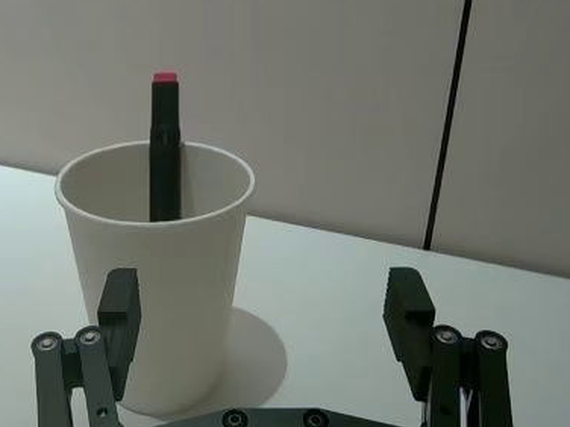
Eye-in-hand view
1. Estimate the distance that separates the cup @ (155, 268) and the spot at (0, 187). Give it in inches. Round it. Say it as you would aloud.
Thirteen inches.
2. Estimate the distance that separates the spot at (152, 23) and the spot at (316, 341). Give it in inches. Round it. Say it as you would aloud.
Ten inches.
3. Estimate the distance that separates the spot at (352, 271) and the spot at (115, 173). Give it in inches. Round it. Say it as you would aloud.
Seven inches.
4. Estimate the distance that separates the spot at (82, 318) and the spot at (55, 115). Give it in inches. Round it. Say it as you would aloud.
Nine inches.
